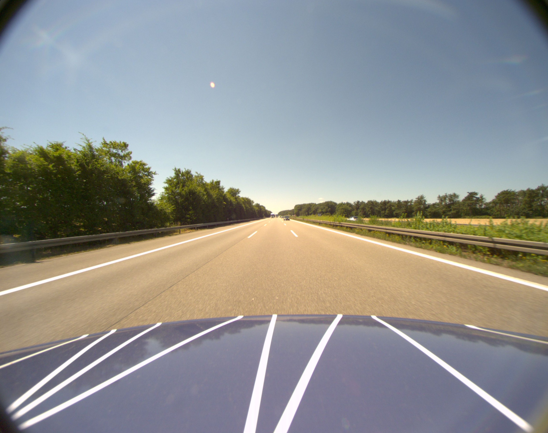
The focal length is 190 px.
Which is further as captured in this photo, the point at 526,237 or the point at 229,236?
the point at 229,236

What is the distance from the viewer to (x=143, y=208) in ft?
57.7

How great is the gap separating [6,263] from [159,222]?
37.0ft

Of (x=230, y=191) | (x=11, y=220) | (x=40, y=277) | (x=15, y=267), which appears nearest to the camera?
(x=40, y=277)

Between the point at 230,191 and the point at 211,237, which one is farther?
the point at 230,191

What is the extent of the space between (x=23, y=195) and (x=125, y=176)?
20.1ft

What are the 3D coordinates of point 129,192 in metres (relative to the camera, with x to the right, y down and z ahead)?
(-11.50, -2.05, 15.23)

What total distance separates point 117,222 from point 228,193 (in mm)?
35471

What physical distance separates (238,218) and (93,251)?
145 ft

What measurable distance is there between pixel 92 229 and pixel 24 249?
19.6 ft

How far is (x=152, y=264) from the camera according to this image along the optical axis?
7.11 meters

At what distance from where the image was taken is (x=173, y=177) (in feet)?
88.8

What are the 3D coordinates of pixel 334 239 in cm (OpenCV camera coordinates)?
(378, 134, 1233)

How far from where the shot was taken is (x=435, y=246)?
7933mm

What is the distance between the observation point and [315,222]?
112ft

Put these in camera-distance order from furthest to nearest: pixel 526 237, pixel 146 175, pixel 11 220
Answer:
pixel 146 175 > pixel 11 220 > pixel 526 237

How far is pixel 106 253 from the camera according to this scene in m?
9.60

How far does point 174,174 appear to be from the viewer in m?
27.6

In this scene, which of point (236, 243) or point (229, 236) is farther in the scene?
point (229, 236)

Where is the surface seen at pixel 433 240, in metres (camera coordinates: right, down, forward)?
(6.51, 0.88, 7.90)

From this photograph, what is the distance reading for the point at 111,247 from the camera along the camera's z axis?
449 inches

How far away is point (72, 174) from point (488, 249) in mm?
19276

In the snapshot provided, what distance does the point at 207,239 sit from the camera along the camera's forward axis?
14431mm
